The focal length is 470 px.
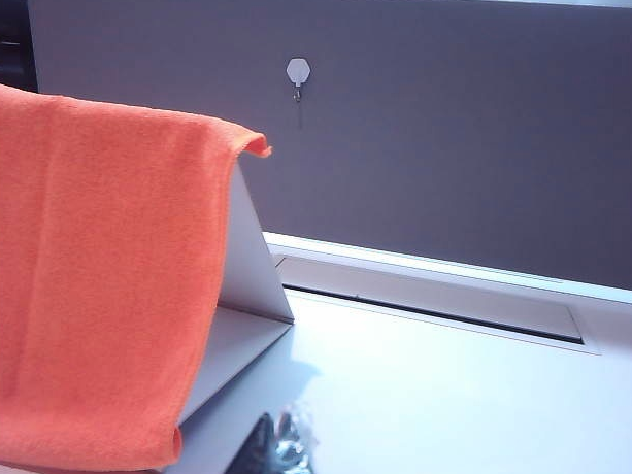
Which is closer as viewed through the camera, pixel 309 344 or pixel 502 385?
pixel 502 385

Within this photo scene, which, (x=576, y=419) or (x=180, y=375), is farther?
(x=576, y=419)

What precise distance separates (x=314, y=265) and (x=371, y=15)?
0.320m

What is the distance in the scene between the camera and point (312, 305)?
0.536m

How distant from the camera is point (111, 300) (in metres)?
0.304

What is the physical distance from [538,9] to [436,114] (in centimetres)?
15.1

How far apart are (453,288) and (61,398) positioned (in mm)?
452

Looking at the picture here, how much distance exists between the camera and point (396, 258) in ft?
2.162

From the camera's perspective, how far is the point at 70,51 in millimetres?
684

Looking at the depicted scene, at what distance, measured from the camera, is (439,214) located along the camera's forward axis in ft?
2.029

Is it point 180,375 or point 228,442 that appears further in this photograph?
point 228,442

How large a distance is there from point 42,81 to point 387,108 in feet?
1.707

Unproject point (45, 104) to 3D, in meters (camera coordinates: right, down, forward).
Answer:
(-0.184, -0.090, 0.324)

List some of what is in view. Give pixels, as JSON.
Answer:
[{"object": "mirror", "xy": [250, 262]}]

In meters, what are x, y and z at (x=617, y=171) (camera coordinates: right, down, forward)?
(0.351, -0.076, 0.546)

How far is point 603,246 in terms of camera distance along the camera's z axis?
57.8cm

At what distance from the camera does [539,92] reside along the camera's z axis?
540 millimetres

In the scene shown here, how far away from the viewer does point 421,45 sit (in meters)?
0.557
